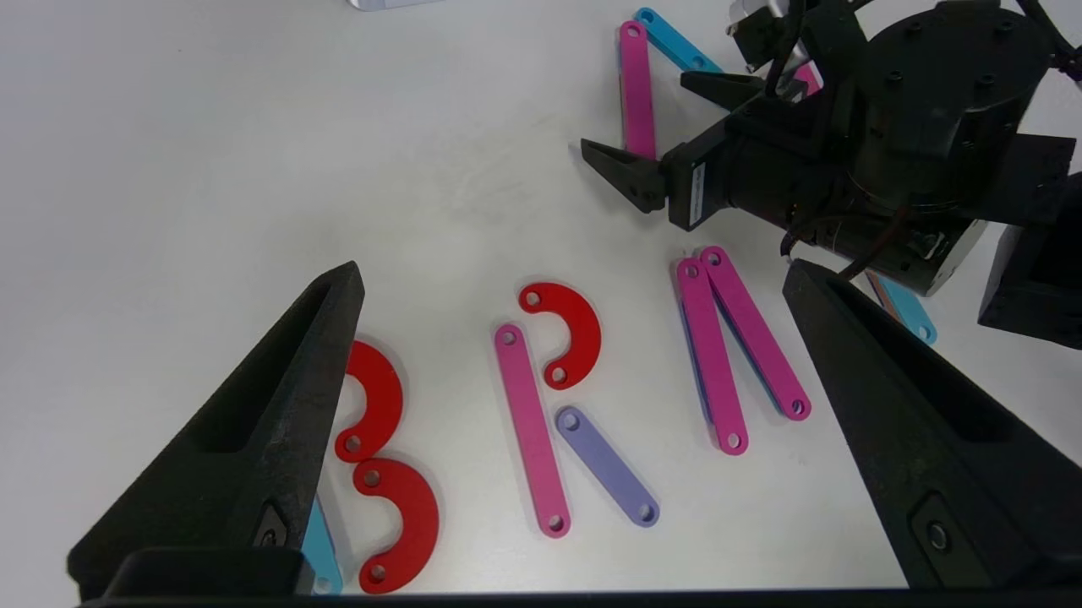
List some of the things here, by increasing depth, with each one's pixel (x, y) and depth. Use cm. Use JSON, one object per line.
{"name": "blue plastic strip", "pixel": [318, 549], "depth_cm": 28.6}
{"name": "red curved piece", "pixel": [388, 571], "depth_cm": 29.4}
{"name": "red curved piece", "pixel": [381, 384], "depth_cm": 31.4}
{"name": "purple plastic strip", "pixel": [589, 444], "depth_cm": 33.2}
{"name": "red curved piece", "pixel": [564, 372], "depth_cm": 34.3}
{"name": "blue plastic strip", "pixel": [912, 314], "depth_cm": 38.9}
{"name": "blue plastic strip", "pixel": [680, 51], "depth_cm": 40.6}

